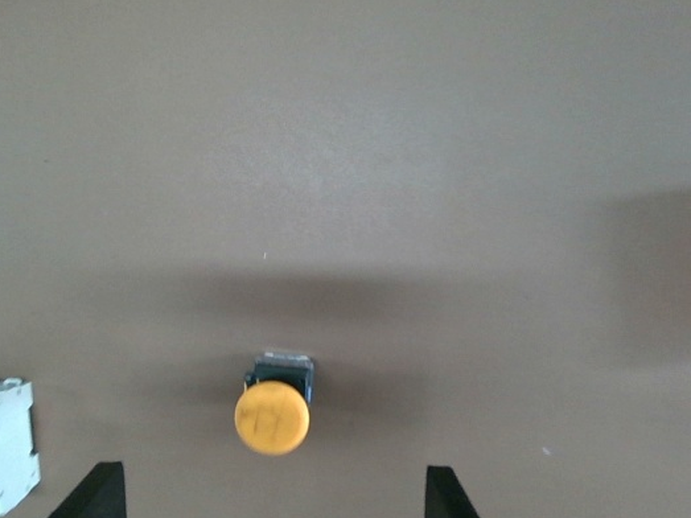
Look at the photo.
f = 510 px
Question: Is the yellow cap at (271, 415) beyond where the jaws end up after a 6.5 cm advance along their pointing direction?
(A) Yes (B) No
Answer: A

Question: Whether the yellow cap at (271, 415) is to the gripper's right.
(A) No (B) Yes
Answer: A

